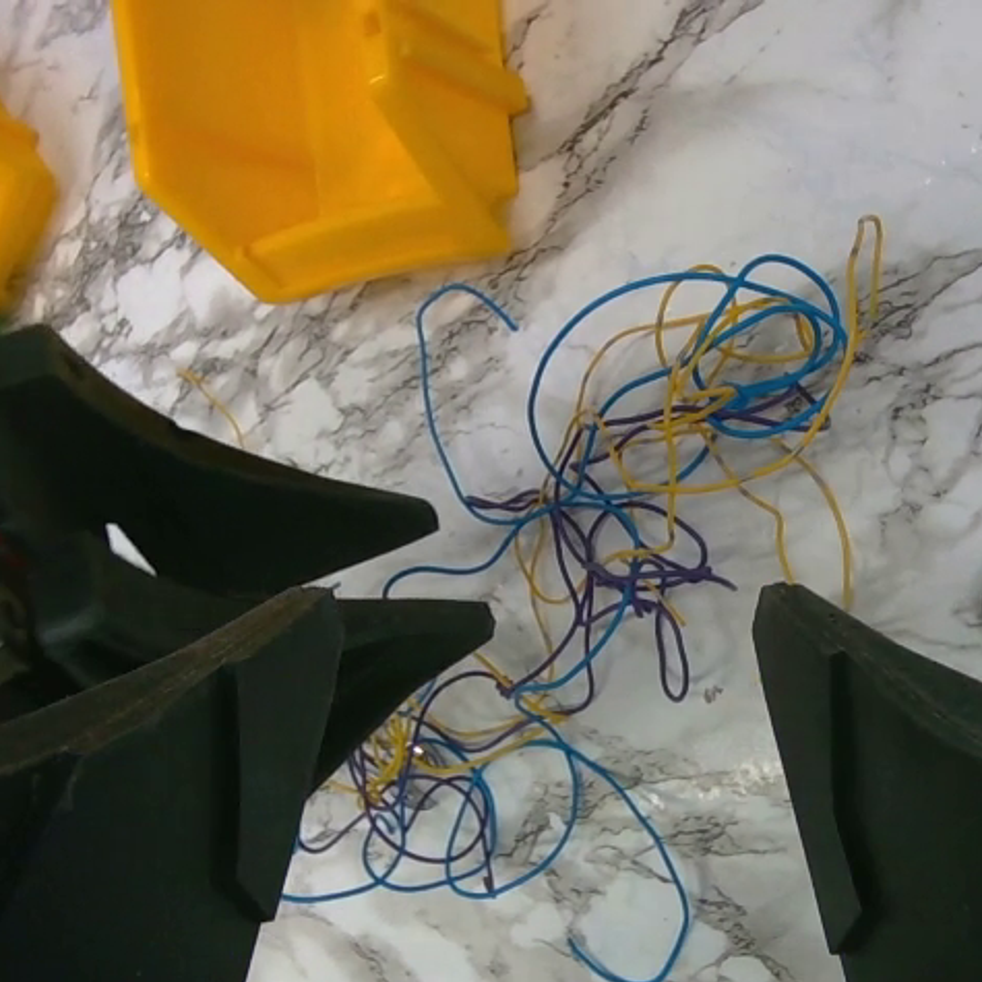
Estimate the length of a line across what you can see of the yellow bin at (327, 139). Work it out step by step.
Physical size ≈ 13.2 cm
Opposite edges: (133, 150), (511, 150)
Size in the image = 511 - 133 = 378 px
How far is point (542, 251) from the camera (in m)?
0.29
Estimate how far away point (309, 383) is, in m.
0.36
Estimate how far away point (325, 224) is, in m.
0.29
